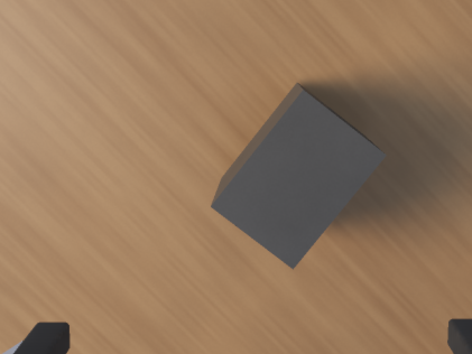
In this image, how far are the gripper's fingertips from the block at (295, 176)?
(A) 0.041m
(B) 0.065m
B
